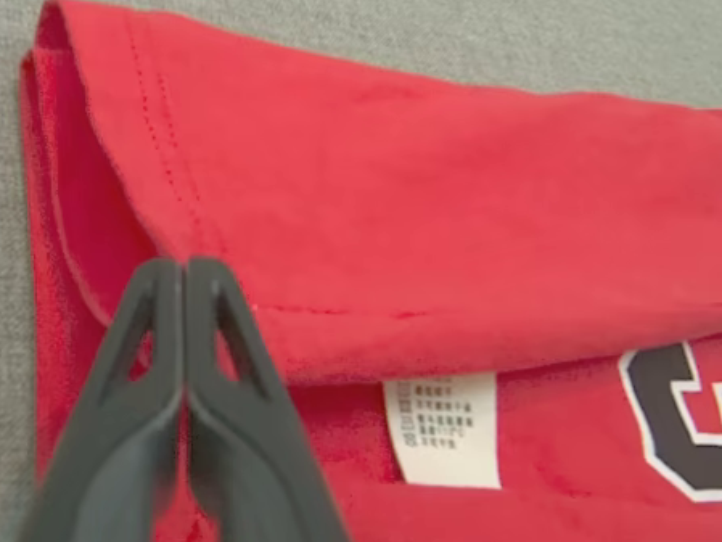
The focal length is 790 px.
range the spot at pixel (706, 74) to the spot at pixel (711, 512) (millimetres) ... 186
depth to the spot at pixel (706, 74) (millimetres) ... 322
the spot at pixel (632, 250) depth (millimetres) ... 215
